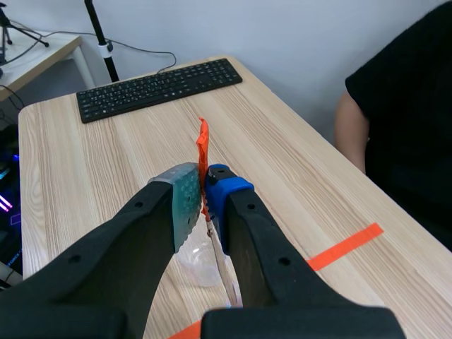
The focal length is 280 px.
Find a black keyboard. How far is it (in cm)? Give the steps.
Location: (120, 98)
Edge pixels: (79, 108), (234, 70)
Apparent size = sqrt((234 - 79)^2 + (108 - 70)^2) = 160 px
Physical size: about 41.2 cm
Distance from the camera = focal length * physical size / apparent size = 280 * 41.2 / 160 = 72.1 cm
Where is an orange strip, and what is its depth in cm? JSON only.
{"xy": [372, 231], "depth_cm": 46.3}
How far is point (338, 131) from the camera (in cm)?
71.7
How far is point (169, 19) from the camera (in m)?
0.82
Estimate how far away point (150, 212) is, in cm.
8.5
